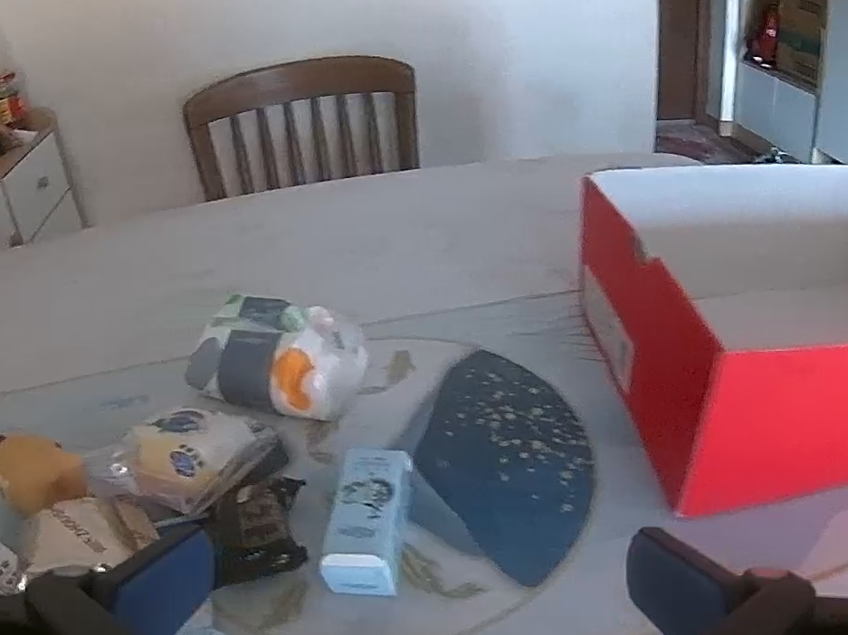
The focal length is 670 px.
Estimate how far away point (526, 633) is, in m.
0.287
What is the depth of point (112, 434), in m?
0.419
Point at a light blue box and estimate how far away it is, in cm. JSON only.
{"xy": [366, 520], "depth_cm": 30.7}
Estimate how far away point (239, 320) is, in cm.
43.3
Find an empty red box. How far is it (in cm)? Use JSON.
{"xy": [814, 351], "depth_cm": 26.1}
